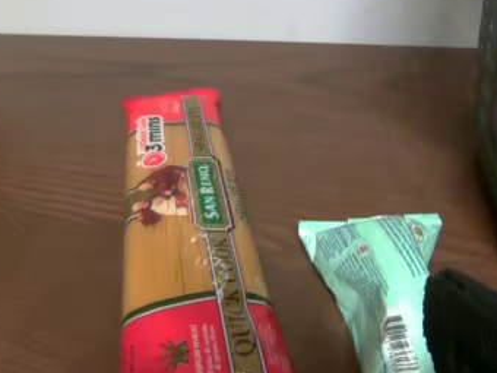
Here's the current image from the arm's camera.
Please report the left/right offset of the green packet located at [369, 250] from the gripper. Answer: Compared with the fingertips, the green packet located at [369, 250] sits off to the side by 0.098 meters to the right.
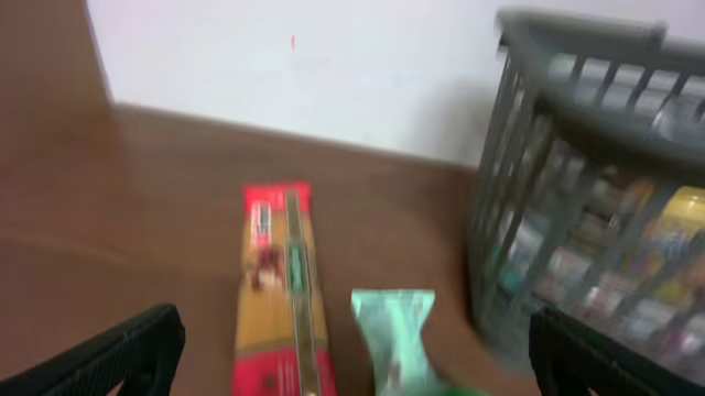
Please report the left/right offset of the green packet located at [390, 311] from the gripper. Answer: Compared with the fingertips, the green packet located at [390, 311] sits off to the side by 0.034 meters to the right.
